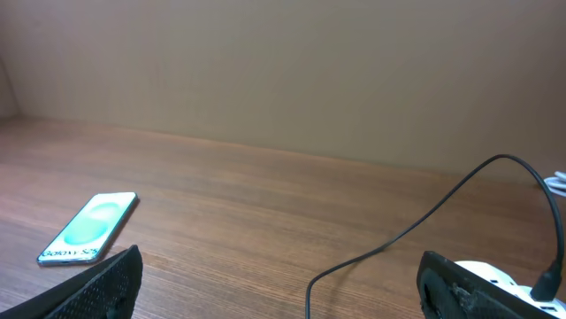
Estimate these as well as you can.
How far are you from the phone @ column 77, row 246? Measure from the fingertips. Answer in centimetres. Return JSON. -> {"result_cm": 36.3}
